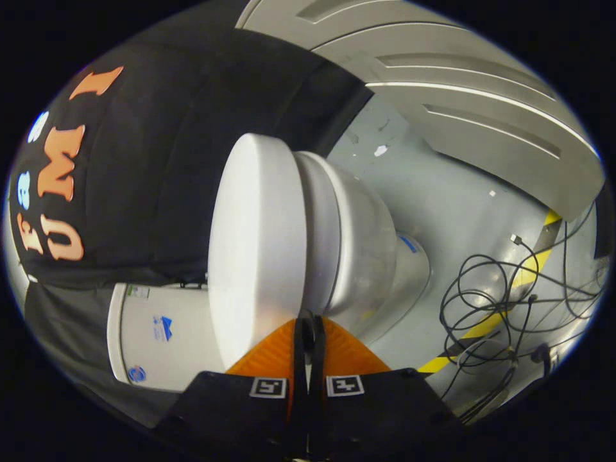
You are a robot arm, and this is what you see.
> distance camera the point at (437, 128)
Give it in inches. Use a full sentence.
The camera's distance to the point at (437, 128) comes out to 11.6in.
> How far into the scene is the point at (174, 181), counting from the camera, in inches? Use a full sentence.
From the viewpoint of this photo, the point at (174, 181) is 30.5in away.
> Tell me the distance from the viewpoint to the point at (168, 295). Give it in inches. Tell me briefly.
The point at (168, 295) is at a depth of 18.5in.
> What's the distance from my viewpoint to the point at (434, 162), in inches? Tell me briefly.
Measured from the camera, the point at (434, 162) is 19.9in away.
